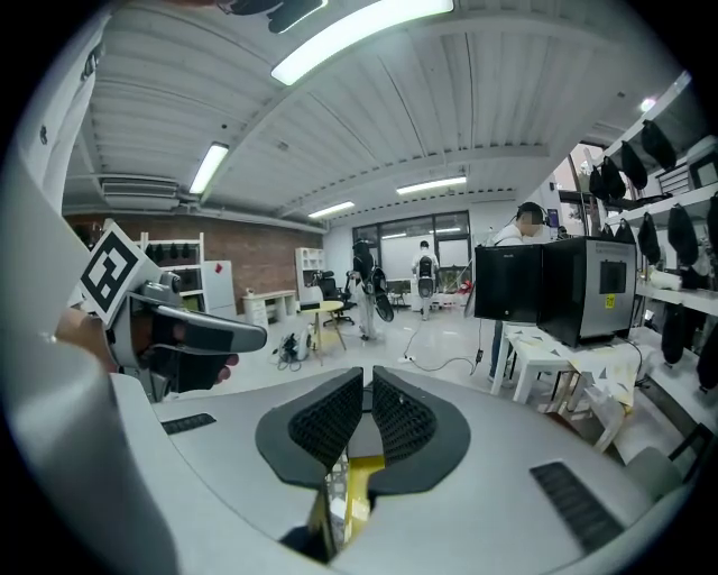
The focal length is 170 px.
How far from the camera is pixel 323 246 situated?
585.2cm

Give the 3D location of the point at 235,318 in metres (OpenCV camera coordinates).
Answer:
(-2.544, 0.653, 2.848)

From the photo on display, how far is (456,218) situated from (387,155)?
271.9 cm

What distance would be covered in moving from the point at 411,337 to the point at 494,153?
10.433 feet

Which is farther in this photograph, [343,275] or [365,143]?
[343,275]

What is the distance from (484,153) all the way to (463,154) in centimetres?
31.3

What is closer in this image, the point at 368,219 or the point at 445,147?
the point at 445,147

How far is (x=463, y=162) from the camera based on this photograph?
2.02 metres

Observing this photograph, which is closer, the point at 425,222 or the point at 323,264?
the point at 425,222

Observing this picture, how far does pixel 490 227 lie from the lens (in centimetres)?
316.8

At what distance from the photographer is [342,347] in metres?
2.51

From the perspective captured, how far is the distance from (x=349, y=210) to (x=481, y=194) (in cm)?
367.2

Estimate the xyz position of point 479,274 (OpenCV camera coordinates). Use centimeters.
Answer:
(73.3, -6.8, 95.4)

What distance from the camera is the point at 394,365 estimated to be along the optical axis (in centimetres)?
190.8

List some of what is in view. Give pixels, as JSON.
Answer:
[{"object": "white table", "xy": [541, 354]}]

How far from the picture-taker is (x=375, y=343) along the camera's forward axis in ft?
8.51

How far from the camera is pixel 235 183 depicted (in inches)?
96.23

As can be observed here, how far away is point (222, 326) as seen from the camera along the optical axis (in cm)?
11.8
